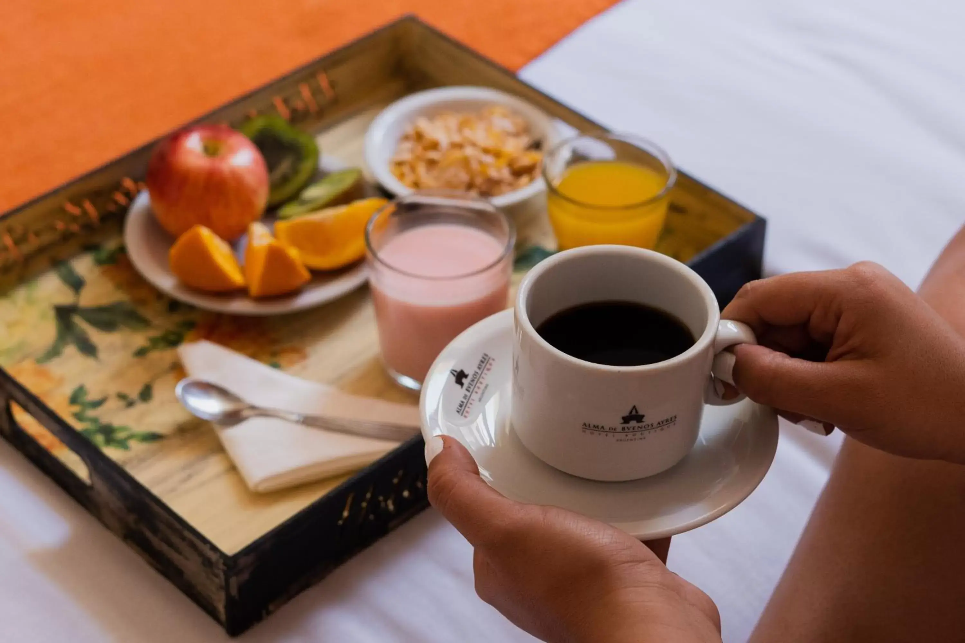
**Question:** 100 cm: is the white coffee cup farther than that from the camera?
(A) No
(B) Yes
**Answer:** (A)

**Question:** Depth comparison between the glass of pink yogurt at <434, 275> and the white saucer at <537, 481>: which is farther?
(A) the glass of pink yogurt
(B) the white saucer
**Answer:** (A)

**Question:** what is distance of the glass bowl of cornflakes to the camera
(A) 197.4 cm
(B) 97.6 cm
(C) 399.2 cm
**Answer:** (B)

**Question:** Checking: how far is the metal spoon from my camera right now?
(A) 82.6 cm
(B) 40.9 cm
**Answer:** (A)

**Question:** I want to know how far the point at <707, 48> is from the camera.
(A) 59.8 cm
(B) 209.9 cm
(C) 112.0 cm
**Answer:** (C)

**Question:** Camera-to-white cloth napkin range?
(A) 37.9 cm
(B) 81.2 cm
**Answer:** (B)

